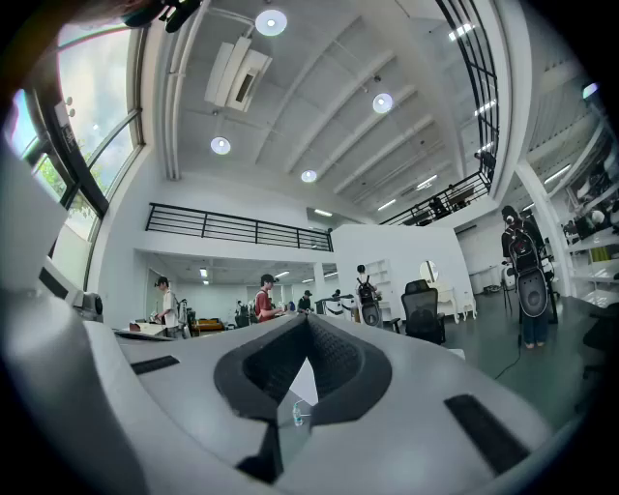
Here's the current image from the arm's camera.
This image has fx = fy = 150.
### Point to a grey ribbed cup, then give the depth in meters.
no grey ribbed cup in this image

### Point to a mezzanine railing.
x=232, y=227

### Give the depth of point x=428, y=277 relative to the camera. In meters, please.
2.8

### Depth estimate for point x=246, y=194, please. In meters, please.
4.2

